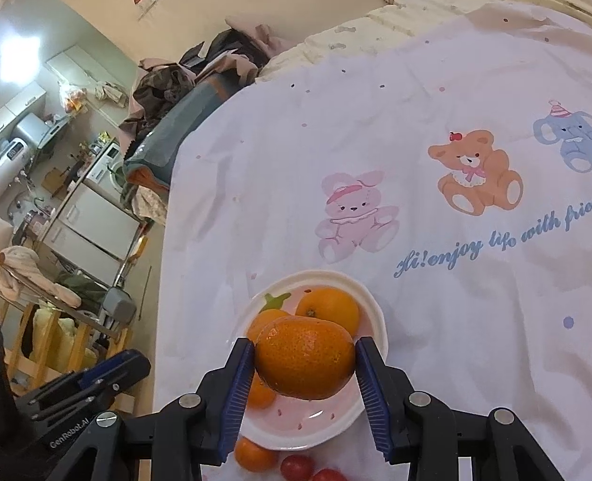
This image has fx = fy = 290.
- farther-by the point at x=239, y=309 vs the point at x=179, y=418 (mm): 310
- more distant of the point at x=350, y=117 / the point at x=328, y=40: point at x=328, y=40
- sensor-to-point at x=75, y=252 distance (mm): 1910
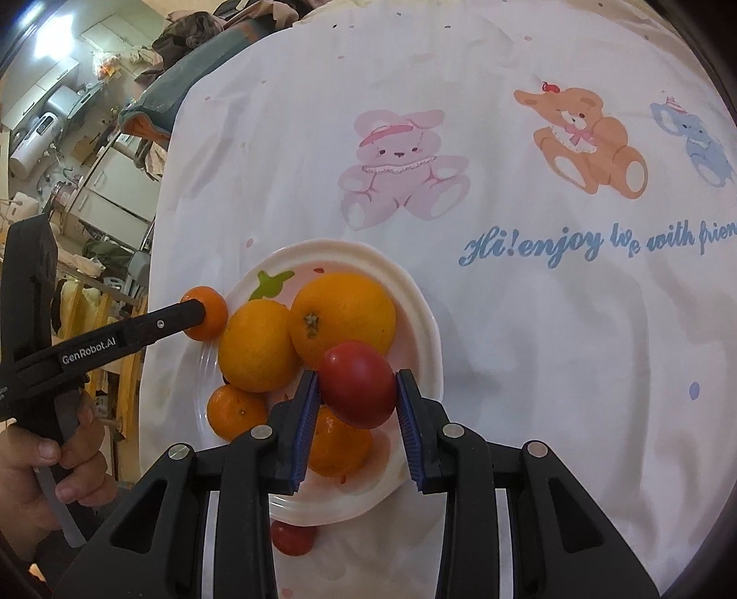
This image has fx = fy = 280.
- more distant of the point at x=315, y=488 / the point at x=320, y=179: point at x=320, y=179
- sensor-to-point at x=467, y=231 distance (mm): 166
